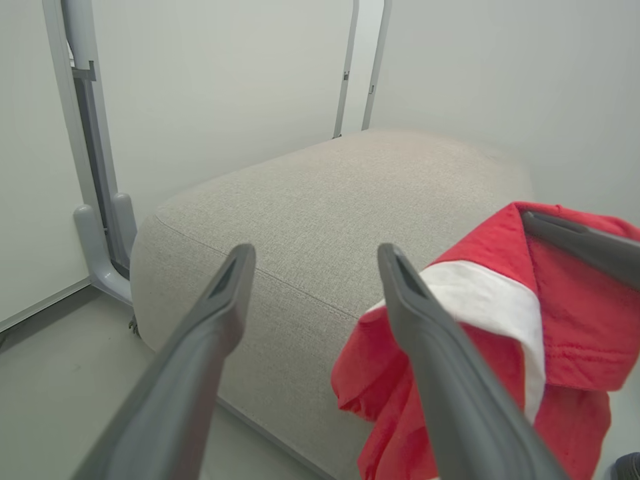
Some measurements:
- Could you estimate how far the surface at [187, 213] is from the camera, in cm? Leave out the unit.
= 45.7
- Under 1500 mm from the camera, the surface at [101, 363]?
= Yes
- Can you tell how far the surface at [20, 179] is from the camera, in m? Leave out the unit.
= 0.536
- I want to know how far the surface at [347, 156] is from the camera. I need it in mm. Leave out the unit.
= 685
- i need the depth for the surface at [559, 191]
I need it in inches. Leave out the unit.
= 47.6
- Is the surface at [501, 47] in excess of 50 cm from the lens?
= Yes
